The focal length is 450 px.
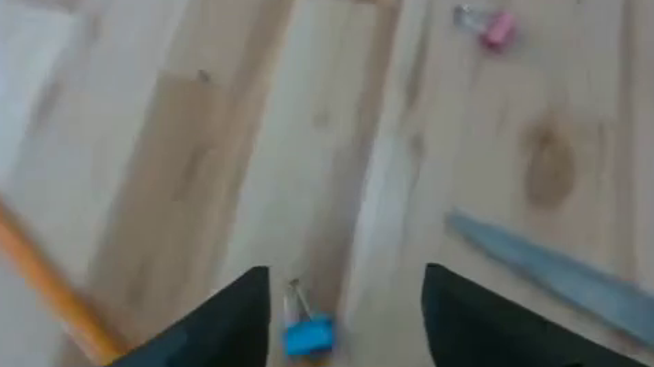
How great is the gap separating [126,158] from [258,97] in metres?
0.052

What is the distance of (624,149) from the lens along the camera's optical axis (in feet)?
0.540

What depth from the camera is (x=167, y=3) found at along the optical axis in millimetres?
180

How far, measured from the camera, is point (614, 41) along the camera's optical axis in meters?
0.180

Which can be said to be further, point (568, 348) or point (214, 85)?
point (214, 85)

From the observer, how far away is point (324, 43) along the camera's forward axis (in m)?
0.176

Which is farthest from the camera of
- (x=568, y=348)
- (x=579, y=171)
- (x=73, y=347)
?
(x=579, y=171)

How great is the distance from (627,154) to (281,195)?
0.413 feet

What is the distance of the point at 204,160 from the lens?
15.8cm

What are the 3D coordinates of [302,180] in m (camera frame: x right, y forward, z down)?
(-0.009, 0.157, -0.001)

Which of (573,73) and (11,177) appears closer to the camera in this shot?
(11,177)

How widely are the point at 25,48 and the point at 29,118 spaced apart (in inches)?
1.23

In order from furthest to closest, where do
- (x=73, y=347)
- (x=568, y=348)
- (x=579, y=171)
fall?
(x=579, y=171)
(x=73, y=347)
(x=568, y=348)

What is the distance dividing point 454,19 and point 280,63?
7.1cm

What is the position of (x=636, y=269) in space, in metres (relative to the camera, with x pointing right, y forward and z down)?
(0.104, 0.150, 0.029)

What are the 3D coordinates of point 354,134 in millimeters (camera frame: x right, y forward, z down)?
(10, 163, -17)

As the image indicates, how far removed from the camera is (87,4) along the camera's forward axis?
17.9cm

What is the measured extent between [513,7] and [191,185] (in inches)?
5.68

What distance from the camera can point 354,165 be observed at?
159 mm

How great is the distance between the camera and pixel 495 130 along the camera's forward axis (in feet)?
0.543

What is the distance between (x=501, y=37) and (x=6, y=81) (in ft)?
0.628

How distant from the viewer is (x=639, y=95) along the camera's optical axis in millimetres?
172

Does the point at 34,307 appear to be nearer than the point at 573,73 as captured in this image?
Yes
